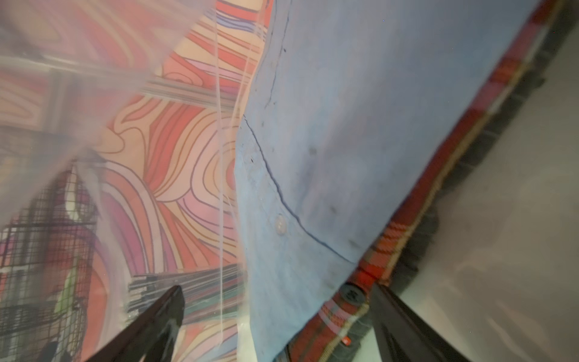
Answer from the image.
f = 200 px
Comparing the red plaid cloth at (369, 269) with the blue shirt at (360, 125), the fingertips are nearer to the red plaid cloth.
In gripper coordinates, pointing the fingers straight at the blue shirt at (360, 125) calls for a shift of 3.3 cm to the right and 6.9 cm up.
